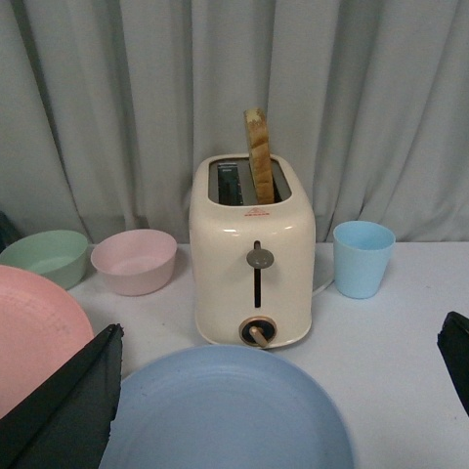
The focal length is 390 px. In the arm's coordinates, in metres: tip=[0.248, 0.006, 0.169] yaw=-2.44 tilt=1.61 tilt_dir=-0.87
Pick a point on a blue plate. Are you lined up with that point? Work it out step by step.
Blue plate: pixel (225, 411)
Where the gripper would land if it went straight down: below the image
Gap right in the image ≈ -0.024 m
Gap up in the image ≈ 0.167 m
Image right, in the arm's axes = (cos(yaw), sin(yaw)) = (cos(-2.44), sin(-2.44)) = (-0.764, -0.645)
Image up, in the arm's axes = (-sin(yaw), cos(yaw)) = (0.645, -0.764)
Move = gap right * image right + gap up * image up = -0.024 * (-0.764, -0.645) + 0.167 * (0.645, -0.764) = (0.126, -0.112) m
Target = tip + move = (0.248, 0.006) + (0.126, -0.112) = (0.374, -0.106) m
Distance to move = sqrt(0.126^2 + (-0.112)^2) = 0.169 m
Lined up (within 0.02 m)? 0.169 >= 0.02, so no
